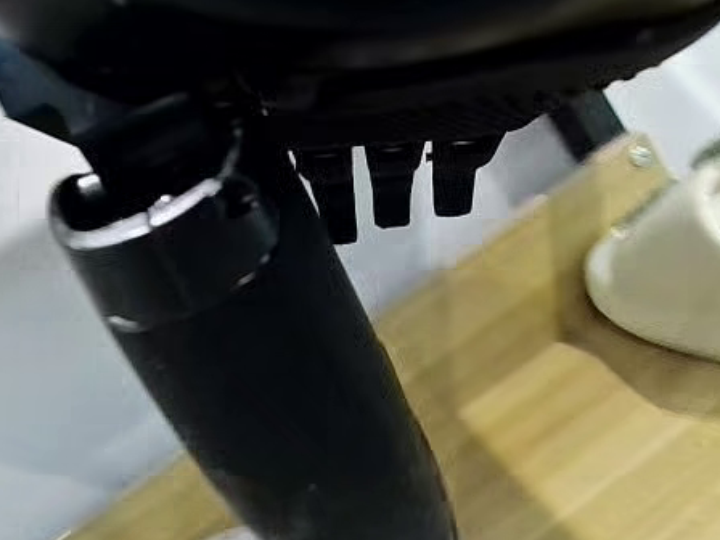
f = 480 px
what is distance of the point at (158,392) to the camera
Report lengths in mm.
67 mm
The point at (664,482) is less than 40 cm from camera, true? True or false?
true
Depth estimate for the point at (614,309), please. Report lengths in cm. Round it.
23 cm
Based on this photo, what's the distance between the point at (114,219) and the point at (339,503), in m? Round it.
0.06 m
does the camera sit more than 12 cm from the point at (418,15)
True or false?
false
